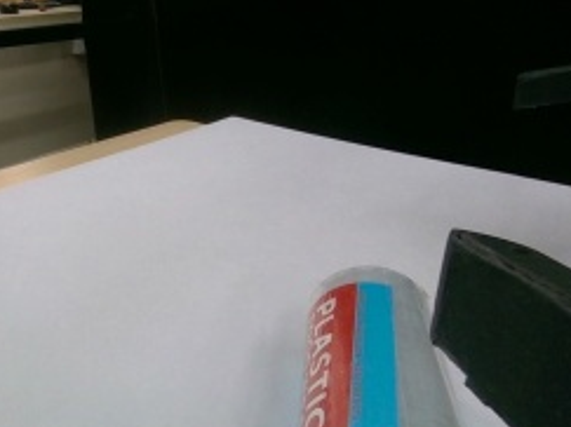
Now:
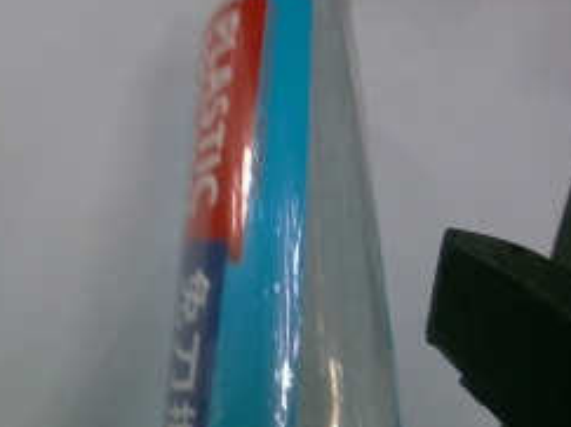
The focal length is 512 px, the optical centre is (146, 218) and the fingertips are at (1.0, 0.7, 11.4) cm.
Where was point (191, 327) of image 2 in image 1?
out of view
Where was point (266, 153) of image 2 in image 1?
[363, 391]
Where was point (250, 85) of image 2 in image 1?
[347, 346]
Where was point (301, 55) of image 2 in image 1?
[387, 326]
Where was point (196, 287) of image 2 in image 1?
out of view
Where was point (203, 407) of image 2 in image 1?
out of view
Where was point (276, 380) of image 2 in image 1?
out of view
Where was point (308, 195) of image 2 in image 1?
[401, 423]
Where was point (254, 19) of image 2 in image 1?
[348, 302]
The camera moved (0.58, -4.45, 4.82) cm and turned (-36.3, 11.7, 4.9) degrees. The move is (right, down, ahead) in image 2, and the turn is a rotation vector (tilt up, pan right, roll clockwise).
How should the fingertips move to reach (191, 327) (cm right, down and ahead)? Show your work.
Match in image 1: out of view, so can't triangulate
Depth ≈ 13.2 cm
Right of the camera = (x − centre x) × depth / focal length = (191 − 146) × 13.2 / 512 = 1.2 cm
Down from the camera = (y − centre y) × depth / focal length = (327 − 218) × 13.2 / 512 = 2.8 cm
Offset = (right, down, depth) − fingertips = (1.2, 2.8, 13.2) − (1.0, 0.7, 11.4) = (0.2, 2.1, 1.8) cm
Between the fingers? no
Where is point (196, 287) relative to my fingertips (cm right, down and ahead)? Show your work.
Match in image 1: out of view, so can't triangulate
Depth ≈ 13.6 cm
Right of the camera = (x − centre x) × depth / focal length = (196 − 146) × 13.6 / 512 = 1.3 cm
Down from the camera = (y − centre y) × depth / focal length = (287 − 218) × 13.6 / 512 = 1.8 cm
Offset = (right, down, depth) − fingertips = (1.3, 1.8, 13.6) − (1.0, 0.7, 11.4) = (0.3, 1.1, 2.2) cm
Between the fingers? no
